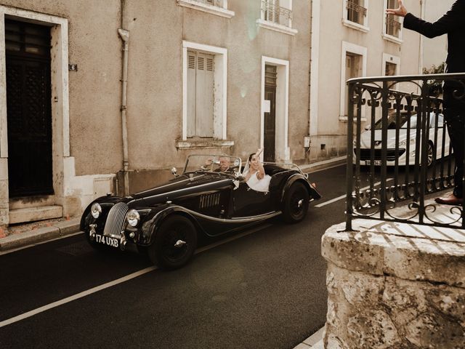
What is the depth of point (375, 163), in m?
10.62
